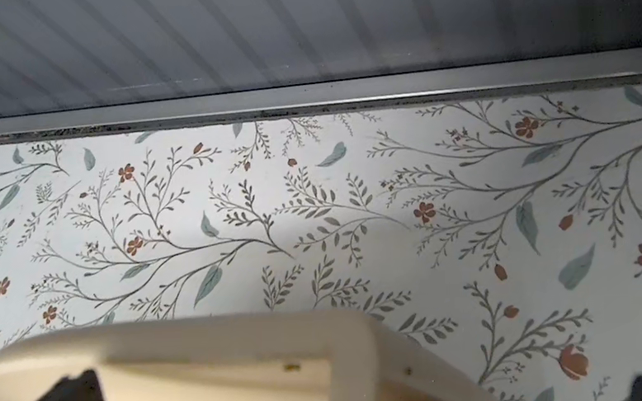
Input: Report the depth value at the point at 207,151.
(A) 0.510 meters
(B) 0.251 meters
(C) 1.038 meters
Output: (A) 0.510 meters
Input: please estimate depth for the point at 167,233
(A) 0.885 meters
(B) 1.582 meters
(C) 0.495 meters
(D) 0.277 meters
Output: (C) 0.495 meters
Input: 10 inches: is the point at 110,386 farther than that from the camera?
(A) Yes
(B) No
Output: (B) No
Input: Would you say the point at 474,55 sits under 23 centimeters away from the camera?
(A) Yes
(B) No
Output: (B) No
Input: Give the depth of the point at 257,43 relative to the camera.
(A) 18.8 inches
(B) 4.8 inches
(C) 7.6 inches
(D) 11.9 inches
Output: (A) 18.8 inches
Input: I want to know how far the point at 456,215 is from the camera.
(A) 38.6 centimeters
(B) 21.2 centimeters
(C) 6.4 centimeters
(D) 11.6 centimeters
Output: (A) 38.6 centimeters
